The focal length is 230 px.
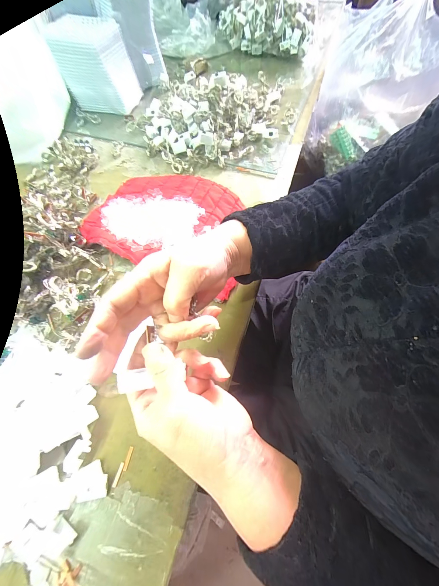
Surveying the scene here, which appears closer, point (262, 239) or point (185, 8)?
point (262, 239)

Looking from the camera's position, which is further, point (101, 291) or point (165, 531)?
point (101, 291)

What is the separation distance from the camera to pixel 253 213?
0.788ft

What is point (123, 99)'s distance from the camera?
1.740 feet

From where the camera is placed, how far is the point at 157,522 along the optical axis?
0.225 m

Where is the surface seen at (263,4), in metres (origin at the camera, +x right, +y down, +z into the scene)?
(0.108, -0.708, 0.566)

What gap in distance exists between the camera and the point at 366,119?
51.2cm

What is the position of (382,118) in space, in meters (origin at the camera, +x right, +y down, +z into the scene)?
(0.414, -0.442, 0.584)

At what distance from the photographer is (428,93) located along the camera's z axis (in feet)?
1.530

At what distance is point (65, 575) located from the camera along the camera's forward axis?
0.210 metres

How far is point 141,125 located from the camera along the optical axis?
0.497 m

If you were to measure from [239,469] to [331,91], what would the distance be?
0.741m

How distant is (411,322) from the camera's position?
13.8 centimetres

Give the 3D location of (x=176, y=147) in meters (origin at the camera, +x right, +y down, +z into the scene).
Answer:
(-0.086, -0.287, 0.454)

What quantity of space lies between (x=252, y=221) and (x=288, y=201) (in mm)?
65

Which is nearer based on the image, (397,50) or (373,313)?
(373,313)

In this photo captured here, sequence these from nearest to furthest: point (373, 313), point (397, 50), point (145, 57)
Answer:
point (373, 313) < point (397, 50) < point (145, 57)

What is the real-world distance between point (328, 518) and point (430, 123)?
0.307 m

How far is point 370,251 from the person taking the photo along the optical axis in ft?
0.551

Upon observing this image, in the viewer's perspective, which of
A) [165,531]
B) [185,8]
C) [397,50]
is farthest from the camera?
[185,8]

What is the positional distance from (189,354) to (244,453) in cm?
8.7

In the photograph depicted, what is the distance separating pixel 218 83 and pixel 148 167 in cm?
20.2

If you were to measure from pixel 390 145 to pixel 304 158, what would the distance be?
1.800 feet
